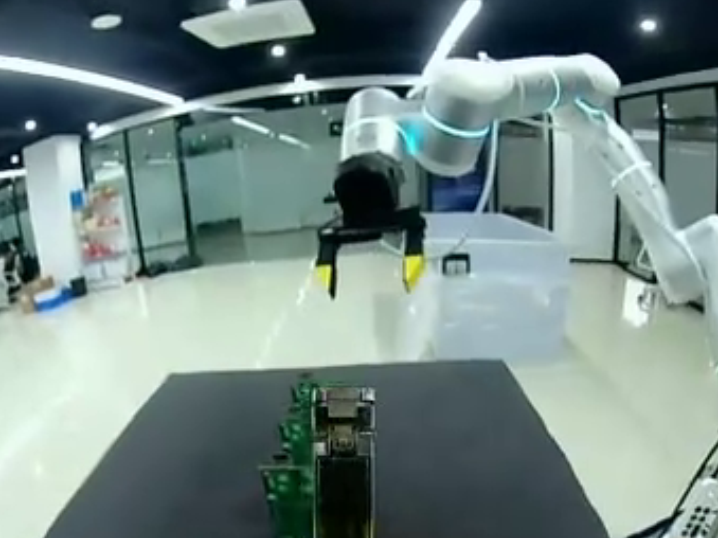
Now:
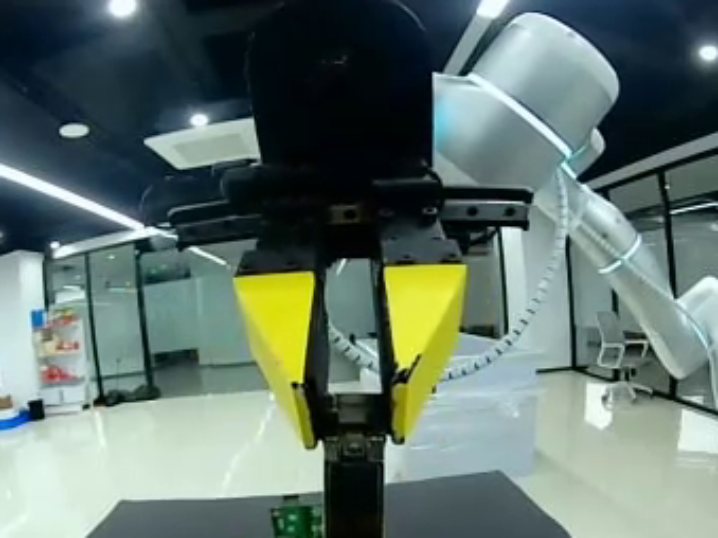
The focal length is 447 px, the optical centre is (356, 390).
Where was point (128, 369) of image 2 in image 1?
[170, 239]
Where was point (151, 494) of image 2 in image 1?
[198, 365]
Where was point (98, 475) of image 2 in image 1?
[142, 346]
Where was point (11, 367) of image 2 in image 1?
[52, 248]
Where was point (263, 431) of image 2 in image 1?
[303, 298]
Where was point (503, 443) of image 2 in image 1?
[531, 329]
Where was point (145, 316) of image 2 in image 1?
[186, 187]
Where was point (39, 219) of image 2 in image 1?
[74, 104]
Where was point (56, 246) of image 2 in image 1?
[93, 127]
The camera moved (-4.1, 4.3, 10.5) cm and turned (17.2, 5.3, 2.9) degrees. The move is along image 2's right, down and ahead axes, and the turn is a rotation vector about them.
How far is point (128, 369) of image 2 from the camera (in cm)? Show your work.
Same point in image 1: (170, 239)
Lens distortion: too large to triangulate
Estimated depth ≈ 539.3 cm
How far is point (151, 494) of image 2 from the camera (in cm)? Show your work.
Same point in image 1: (198, 365)
Lens distortion: too large to triangulate
Estimated depth ≈ 258.1 cm
